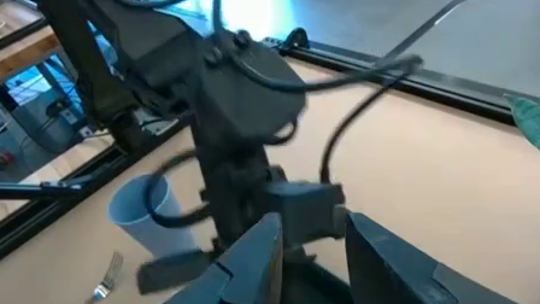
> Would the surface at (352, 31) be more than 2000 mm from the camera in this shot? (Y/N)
Y.
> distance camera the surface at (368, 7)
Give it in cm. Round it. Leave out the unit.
291
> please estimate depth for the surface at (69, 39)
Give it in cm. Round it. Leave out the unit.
54
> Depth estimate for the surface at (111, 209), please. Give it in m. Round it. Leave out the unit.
0.49
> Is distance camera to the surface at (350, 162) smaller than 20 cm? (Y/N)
N.
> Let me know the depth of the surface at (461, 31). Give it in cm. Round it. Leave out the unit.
234
